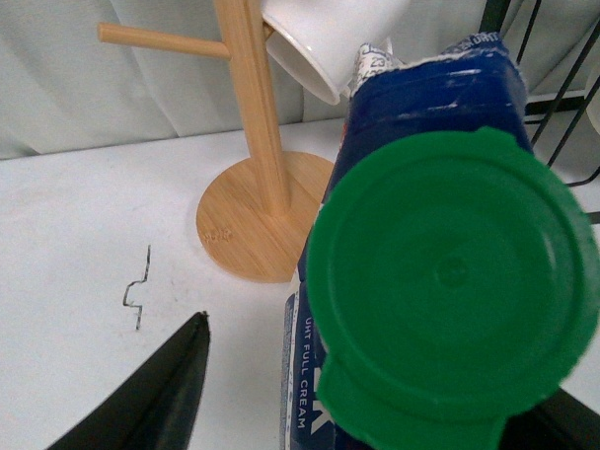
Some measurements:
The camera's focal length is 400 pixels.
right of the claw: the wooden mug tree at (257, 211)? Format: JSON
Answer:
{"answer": false}
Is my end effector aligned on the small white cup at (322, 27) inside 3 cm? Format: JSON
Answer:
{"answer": false}
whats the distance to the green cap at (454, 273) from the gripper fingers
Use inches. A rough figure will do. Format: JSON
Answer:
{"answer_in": 2}
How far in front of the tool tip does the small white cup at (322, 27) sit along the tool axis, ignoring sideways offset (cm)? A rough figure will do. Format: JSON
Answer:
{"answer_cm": 14}
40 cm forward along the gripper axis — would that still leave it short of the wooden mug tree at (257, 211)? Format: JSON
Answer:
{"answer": false}
